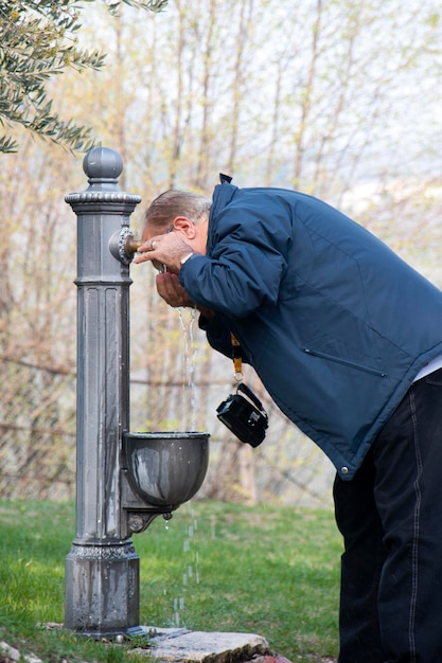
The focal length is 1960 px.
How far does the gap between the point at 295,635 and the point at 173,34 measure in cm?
1181

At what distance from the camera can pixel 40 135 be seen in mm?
7746

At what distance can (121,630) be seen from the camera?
6.39 meters

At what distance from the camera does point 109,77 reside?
19.1 meters

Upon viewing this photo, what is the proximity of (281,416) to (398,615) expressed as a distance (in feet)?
46.8

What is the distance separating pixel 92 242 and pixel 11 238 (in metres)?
12.9

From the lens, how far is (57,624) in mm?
6906

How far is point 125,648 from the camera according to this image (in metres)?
6.09

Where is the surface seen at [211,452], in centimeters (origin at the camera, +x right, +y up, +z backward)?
(-10, -123, -1980)

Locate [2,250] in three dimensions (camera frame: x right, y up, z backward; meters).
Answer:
(-2.14, 0.80, -19.17)

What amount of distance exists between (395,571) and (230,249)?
1008mm

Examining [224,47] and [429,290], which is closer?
[429,290]

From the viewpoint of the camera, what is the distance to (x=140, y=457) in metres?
6.28

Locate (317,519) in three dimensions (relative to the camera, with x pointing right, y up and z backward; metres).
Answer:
(0.77, -1.49, -15.52)

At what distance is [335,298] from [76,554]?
141 cm

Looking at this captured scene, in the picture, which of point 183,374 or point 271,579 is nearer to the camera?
point 271,579

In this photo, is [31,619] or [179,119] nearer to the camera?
[31,619]

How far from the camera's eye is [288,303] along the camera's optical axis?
5.69 m

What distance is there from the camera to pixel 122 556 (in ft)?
21.1

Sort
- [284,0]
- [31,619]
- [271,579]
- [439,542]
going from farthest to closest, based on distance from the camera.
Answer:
[284,0]
[271,579]
[31,619]
[439,542]

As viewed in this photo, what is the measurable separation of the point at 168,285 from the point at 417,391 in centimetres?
108

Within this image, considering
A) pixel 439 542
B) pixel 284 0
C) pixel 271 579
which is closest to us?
pixel 439 542

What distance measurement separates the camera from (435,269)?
66.6ft
